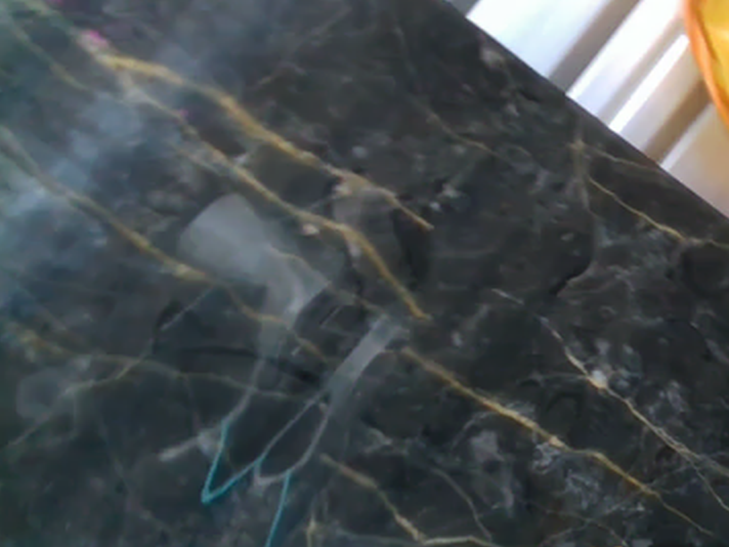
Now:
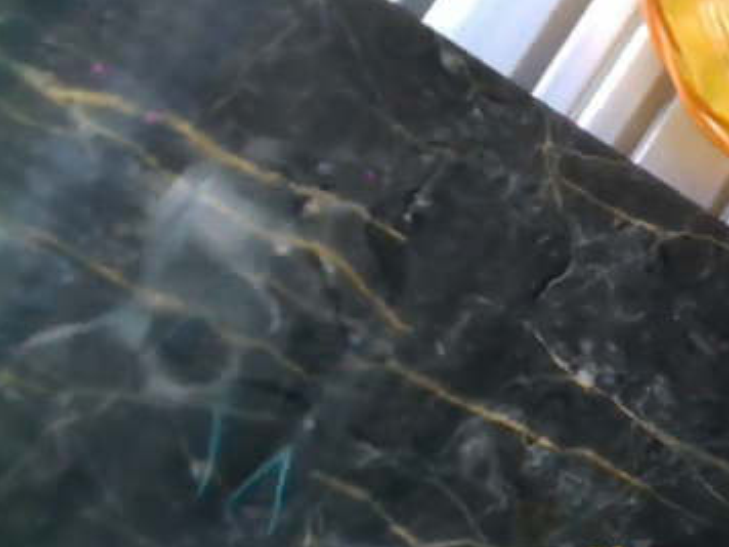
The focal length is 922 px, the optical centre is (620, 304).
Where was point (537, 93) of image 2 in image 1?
[572, 94]
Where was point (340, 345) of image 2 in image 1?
[359, 328]
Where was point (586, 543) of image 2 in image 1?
[588, 545]
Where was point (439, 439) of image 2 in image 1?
[449, 431]
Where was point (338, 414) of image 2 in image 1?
[351, 398]
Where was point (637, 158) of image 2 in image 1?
[666, 165]
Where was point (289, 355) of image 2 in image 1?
[307, 335]
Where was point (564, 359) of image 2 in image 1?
[579, 358]
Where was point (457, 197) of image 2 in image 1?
[485, 190]
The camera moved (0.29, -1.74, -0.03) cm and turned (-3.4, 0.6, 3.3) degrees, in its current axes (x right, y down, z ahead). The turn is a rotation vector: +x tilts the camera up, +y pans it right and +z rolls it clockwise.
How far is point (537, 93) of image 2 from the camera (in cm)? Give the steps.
In image 1: (572, 94)
Lens distortion: small
Corrected for the turn = (572, 94) rotated by (3.4, -0.6, -3.3) degrees = (548, 39)
Parallax in y = 39 − 93 = -54 px
Pixels from centre = 39 − 304 = -265 px
Depth = (focal length × move down − pixels from centre × move ahead) ÷ parallax = (922 × (-1.74) − (-265) × (-0.03)) ÷ (-54) = (-1604.28 − 7.95) ÷ (-54) = -1612.23 ÷ (-54) = 29.9 cm
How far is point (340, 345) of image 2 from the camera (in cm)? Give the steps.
In image 1: (359, 328)
Lens distortion: small
Corrected for the turn = (359, 328) rotated by (3.4, -0.6, -3.3) degrees = (349, 289)
Parallax in y = 289 − 345 = -56 px
Pixels from centre = 289 − 304 = -15 px
Depth = (focal length × move down − pixels from centre × move ahead) ÷ parallax = (922 × (-1.74) − (-15) × (-0.03)) ÷ (-56) = (-1604.28 − 0.45) ÷ (-56) = -1604.73 ÷ (-56) = 28.7 cm
